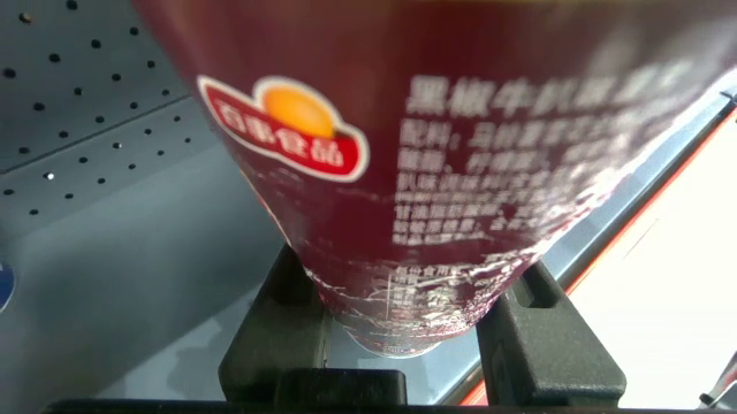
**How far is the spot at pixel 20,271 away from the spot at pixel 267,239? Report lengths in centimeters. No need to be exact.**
17 cm

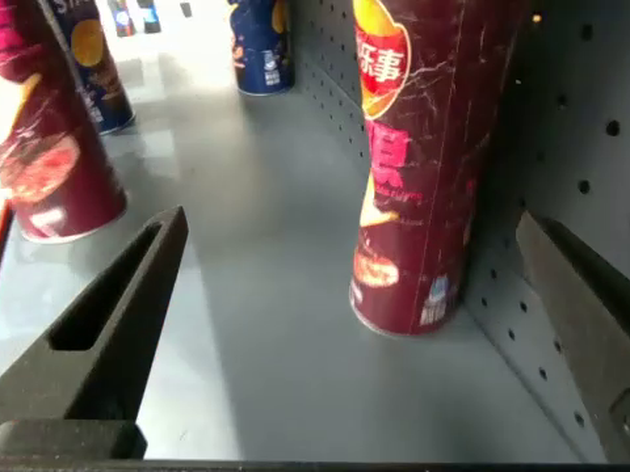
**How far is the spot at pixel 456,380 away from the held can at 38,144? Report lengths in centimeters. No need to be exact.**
27 cm

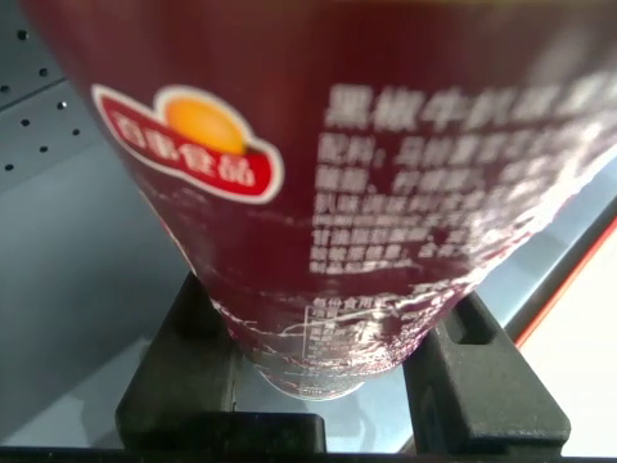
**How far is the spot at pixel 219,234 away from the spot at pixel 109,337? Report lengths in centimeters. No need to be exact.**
21 cm

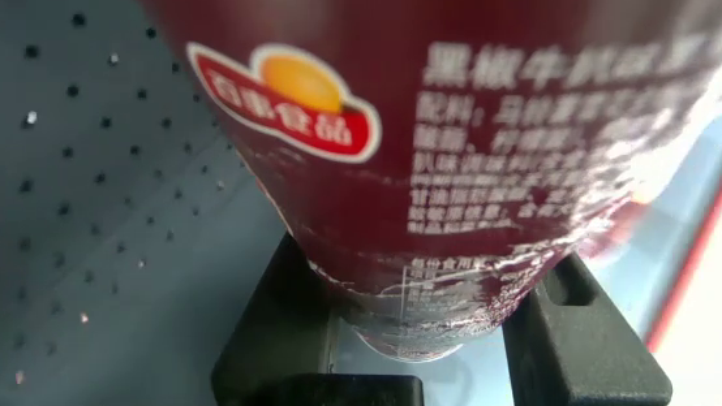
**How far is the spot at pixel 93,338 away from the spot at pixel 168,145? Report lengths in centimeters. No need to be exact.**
14 cm

